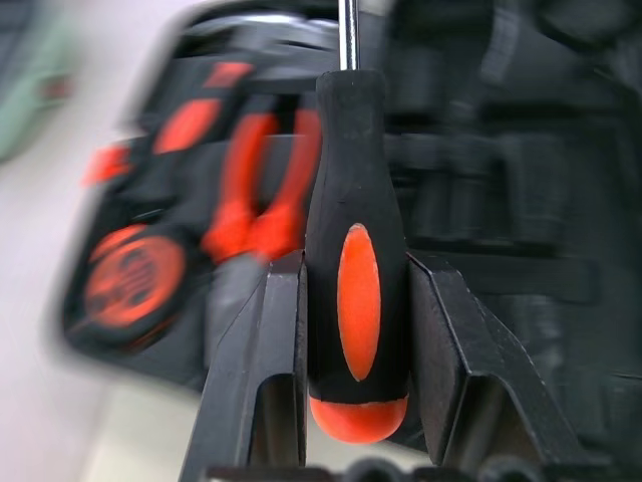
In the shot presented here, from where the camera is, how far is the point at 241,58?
259 millimetres

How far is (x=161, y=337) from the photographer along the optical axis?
192 millimetres

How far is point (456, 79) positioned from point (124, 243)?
20.3 cm

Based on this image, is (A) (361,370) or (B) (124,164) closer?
(A) (361,370)

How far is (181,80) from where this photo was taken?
264 millimetres

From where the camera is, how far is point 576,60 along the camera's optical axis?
192 millimetres

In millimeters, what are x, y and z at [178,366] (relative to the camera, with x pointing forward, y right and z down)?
(182, -65, 56)

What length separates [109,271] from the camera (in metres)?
0.22

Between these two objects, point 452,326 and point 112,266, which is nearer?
point 452,326

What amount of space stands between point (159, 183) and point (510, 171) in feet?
0.63

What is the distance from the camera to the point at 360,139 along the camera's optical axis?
8.7cm

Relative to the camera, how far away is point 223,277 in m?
0.20

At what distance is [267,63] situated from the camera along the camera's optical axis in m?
0.25

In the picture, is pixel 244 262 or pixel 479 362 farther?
pixel 244 262

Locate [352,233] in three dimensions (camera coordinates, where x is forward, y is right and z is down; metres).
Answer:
(0.080, 0.006, -0.002)

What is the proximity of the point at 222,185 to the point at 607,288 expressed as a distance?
186 millimetres

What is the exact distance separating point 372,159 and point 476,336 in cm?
4.3

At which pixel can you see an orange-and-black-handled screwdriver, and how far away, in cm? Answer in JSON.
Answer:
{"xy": [353, 251], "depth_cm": 7.8}
